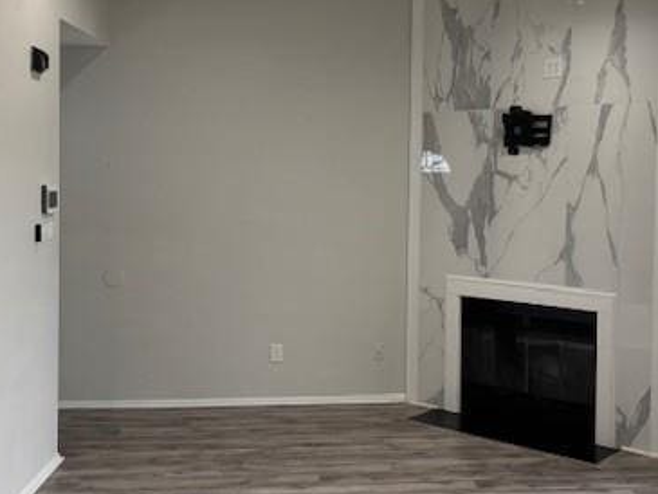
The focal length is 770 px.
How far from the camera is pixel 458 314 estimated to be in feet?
16.7

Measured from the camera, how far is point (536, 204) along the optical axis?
469cm

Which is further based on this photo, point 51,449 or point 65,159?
point 65,159

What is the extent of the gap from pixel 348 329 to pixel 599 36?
2507 mm

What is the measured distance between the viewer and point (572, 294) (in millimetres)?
4566

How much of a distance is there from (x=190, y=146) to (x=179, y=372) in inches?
58.7

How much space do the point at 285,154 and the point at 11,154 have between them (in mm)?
2093

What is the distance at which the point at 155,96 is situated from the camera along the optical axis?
513cm

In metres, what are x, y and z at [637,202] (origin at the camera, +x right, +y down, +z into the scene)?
(1.81, -0.26, 4.36)

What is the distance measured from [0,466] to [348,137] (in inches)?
112

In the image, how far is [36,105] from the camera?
372 centimetres

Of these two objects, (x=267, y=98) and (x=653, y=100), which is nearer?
(x=653, y=100)

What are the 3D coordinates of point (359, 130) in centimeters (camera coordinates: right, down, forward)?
(21, -79, 522)

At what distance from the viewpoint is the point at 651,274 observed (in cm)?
431

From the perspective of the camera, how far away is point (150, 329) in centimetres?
522

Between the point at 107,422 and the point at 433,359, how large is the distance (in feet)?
6.90

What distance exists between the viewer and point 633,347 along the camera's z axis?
438 centimetres

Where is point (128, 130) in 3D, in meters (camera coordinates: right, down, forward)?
(-1.28, -0.76, 5.12)

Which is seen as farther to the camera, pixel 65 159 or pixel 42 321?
pixel 65 159

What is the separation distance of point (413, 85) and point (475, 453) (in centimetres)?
241

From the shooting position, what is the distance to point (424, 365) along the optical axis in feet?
17.3
